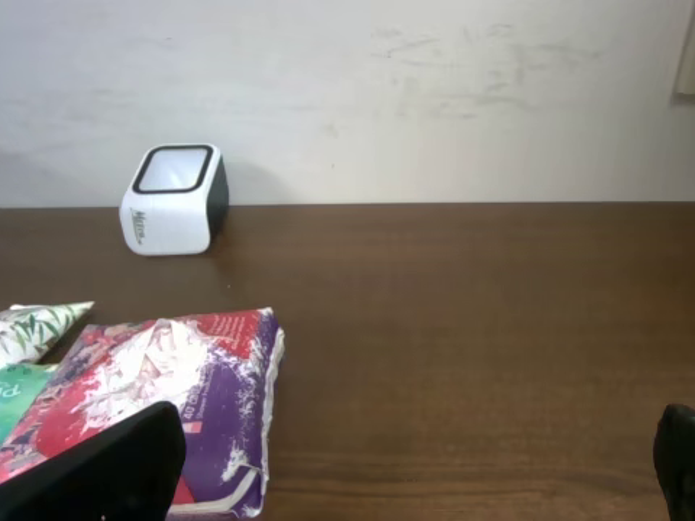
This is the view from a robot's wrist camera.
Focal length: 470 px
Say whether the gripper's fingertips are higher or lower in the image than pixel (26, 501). higher
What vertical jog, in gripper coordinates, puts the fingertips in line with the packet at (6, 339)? down 10.7 centimeters
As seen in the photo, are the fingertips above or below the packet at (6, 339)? below
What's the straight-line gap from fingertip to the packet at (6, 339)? 34.8 centimeters
